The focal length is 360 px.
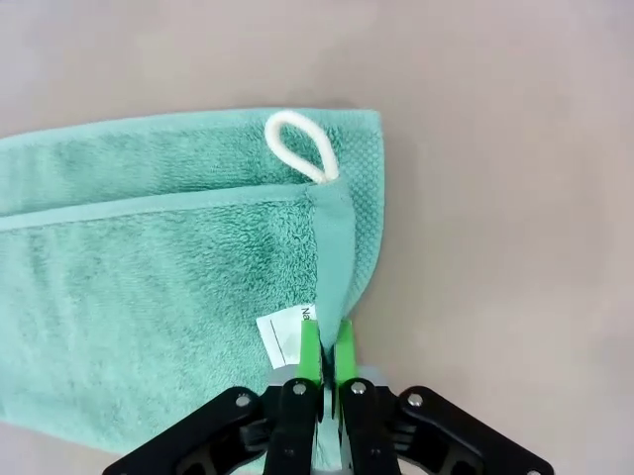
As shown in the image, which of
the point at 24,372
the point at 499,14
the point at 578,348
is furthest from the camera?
the point at 578,348

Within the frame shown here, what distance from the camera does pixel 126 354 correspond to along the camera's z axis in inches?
6.06

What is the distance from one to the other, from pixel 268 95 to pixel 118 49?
0.082 metres

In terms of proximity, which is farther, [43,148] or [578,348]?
[578,348]

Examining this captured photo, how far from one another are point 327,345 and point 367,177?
6.7cm

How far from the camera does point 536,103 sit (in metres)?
0.145

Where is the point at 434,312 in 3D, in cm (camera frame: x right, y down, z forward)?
(5.7, 3.3, 16.9)

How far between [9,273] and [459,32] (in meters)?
0.263

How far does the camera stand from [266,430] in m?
0.093

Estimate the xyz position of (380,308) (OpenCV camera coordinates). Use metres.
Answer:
(0.030, 0.030, 0.168)

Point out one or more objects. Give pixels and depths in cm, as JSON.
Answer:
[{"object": "label", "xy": [285, 333], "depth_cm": 14.7}]

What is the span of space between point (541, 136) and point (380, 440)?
157mm

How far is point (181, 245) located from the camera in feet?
0.467

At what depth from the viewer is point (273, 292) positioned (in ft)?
0.476

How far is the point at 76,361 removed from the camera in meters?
0.155

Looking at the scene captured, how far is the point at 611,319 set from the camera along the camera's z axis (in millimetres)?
175

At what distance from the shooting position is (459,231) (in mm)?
160
